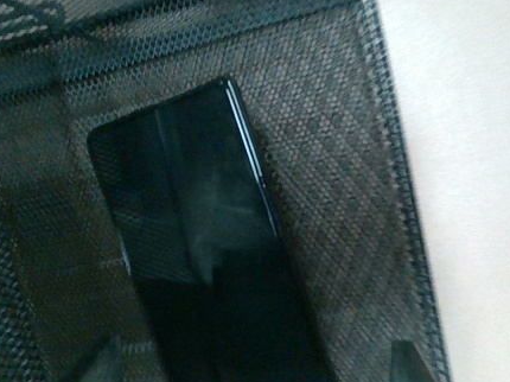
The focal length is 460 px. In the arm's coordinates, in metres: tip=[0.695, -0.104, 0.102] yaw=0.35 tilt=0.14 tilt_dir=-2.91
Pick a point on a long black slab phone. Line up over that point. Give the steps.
Long black slab phone: pixel (211, 263)
Spot straight below the gripper: (280, 301)
Offset right in the image ≈ -0.030 m
Offset up in the image ≈ 0.019 m
Image right, in the arm's axes = (cos(yaw), sin(yaw)) = (cos(0.35), sin(0.35)) = (0.939, 0.343)
Image up, in the arm's axes = (-sin(yaw), cos(yaw)) = (-0.343, 0.939)
Move = offset right × image right + offset up × image up = -0.030 × (0.939, 0.343) + 0.019 × (-0.343, 0.939) = (-0.035, 0.008) m
Goal = tip + move = (0.695, -0.104) + (-0.035, 0.008) = (0.660, -0.096) m
Distance to move = √((-0.035)² + 0.008²) = 0.036 m
Lined up before moving (within 0.02 m)? 0.036 ≥ 0.02, so no
